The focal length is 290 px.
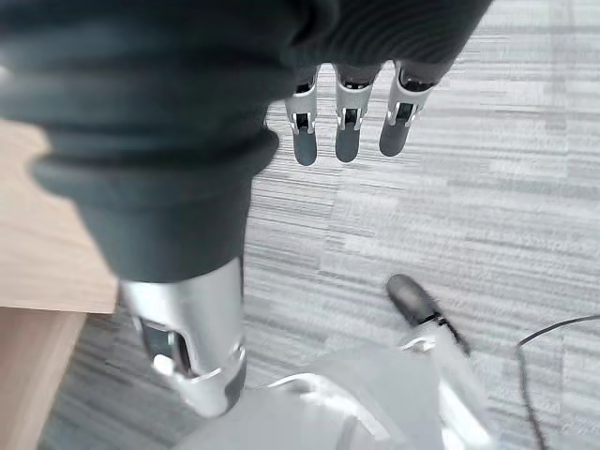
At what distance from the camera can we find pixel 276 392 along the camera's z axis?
0.199m

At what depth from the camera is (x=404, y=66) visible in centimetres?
11.4

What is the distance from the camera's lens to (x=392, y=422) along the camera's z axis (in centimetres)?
20.3

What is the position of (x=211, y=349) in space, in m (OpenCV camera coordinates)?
(-0.019, 0.028, 0.077)

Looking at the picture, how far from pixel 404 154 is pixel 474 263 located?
0.268 metres

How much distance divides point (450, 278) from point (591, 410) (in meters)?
0.285

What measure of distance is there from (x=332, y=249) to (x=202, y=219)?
576 mm

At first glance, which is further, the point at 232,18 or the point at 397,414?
the point at 397,414

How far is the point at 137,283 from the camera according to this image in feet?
0.214

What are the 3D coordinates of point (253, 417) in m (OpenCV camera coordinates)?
(-0.020, 0.110, 0.183)

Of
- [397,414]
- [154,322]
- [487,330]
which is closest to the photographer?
[154,322]

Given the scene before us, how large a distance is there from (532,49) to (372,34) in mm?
860

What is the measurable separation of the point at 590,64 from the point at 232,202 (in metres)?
0.917

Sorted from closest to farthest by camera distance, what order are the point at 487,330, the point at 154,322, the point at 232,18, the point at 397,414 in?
1. the point at 232,18
2. the point at 154,322
3. the point at 397,414
4. the point at 487,330

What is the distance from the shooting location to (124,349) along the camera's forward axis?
0.724 metres

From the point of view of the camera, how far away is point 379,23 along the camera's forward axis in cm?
6.4

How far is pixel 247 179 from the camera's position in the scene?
6.5 cm

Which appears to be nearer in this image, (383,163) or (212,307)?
(212,307)

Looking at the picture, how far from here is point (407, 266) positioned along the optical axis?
58.3 cm

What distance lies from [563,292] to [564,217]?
0.140 meters

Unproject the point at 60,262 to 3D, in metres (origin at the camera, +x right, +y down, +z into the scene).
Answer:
(-0.499, 0.052, 0.660)

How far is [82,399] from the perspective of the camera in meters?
0.709

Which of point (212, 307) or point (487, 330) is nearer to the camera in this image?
point (212, 307)
